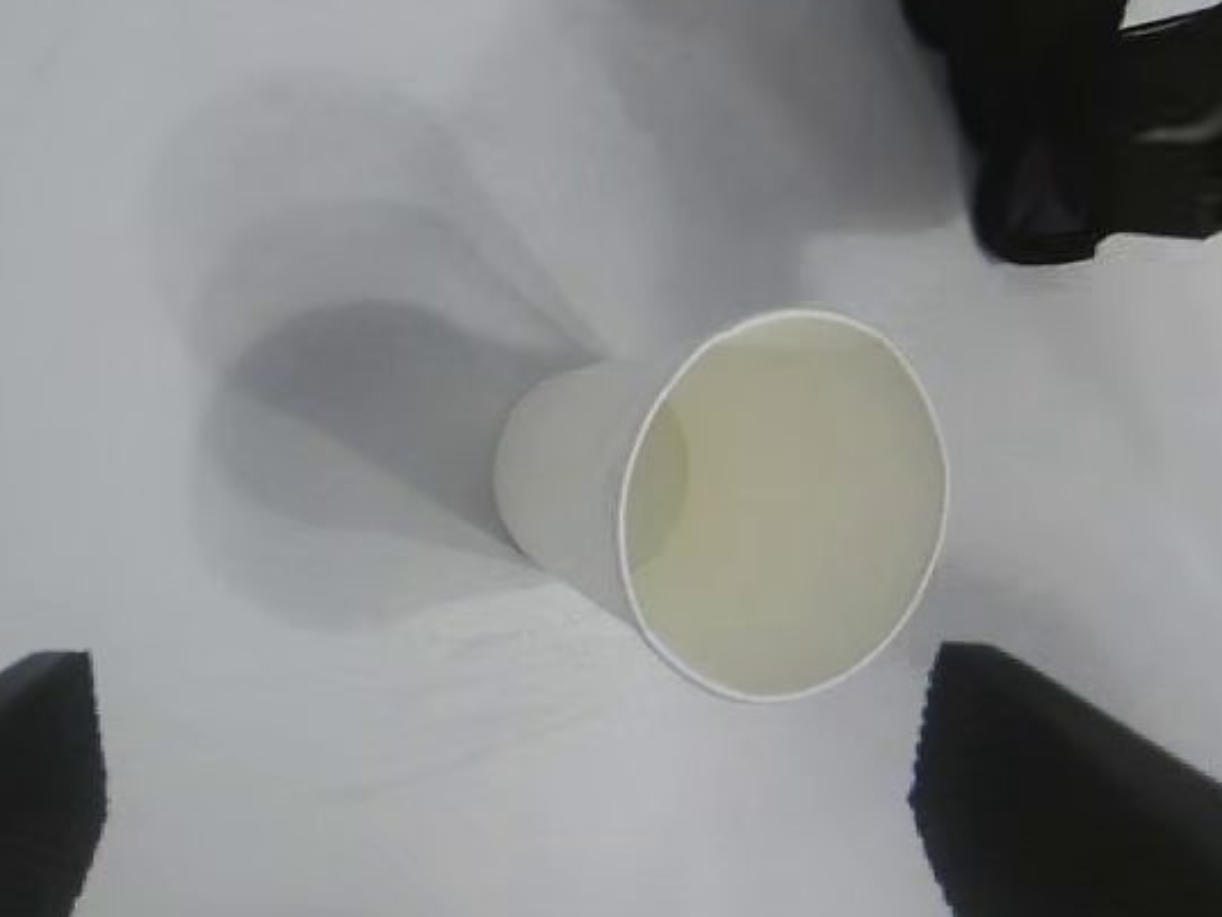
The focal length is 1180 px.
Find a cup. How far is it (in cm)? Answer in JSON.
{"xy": [739, 489], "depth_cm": 27.2}
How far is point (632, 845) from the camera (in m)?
0.288
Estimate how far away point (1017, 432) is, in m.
0.334
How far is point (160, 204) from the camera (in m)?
0.235
